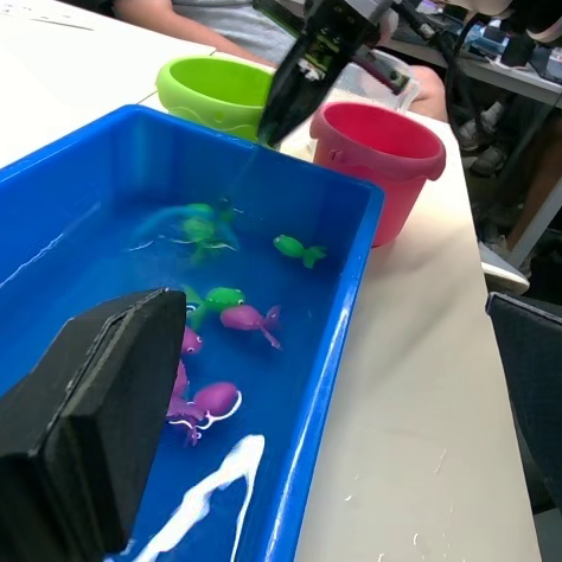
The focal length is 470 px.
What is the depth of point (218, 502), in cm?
20.1
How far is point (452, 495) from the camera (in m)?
0.255
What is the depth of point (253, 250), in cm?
34.9
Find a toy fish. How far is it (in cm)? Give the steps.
Position in the image: (289, 247)
Opposite edges: (274, 244), (320, 259)
Size in the image = √((320 - 274)² + (259 - 244)²) = 48 px
True size ≈ 3.6 cm
Depth = focal length · true size / size in the image = 470 · 3.6 / 48 = 35.2 cm
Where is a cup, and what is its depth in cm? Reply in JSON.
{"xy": [350, 141], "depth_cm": 34.4}
